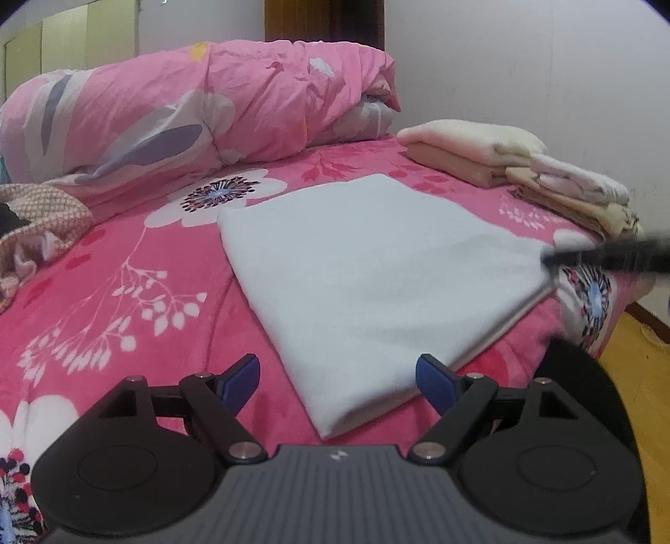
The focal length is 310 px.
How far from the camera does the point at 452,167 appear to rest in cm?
56.2

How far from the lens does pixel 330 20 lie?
1.973 meters

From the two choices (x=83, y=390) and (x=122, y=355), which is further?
(x=122, y=355)

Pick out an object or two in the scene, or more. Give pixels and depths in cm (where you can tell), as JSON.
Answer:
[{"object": "white garment", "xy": [369, 268], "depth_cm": 22.0}, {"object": "pink flowered bedspread", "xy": [125, 260], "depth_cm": 31.5}, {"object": "rolled pink quilt", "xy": [209, 104], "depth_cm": 46.7}, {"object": "wooden floor", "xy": [645, 376]}]

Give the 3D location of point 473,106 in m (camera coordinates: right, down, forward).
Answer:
(0.705, -0.968, 1.346)

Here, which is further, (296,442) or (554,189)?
(554,189)

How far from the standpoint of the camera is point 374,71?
2.547 feet

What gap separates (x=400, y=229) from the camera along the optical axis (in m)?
0.262

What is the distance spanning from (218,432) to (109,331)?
0.220m

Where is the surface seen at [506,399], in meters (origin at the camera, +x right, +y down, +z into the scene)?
(0.052, 0.035, 0.083)

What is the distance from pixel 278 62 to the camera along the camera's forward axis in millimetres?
567

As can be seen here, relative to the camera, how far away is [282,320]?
0.620 ft

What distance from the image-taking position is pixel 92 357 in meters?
0.185

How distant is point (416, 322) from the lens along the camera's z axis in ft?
0.601

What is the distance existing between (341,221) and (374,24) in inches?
90.13

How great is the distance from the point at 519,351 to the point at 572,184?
0.351m

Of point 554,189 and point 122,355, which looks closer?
point 122,355

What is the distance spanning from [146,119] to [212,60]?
0.613ft
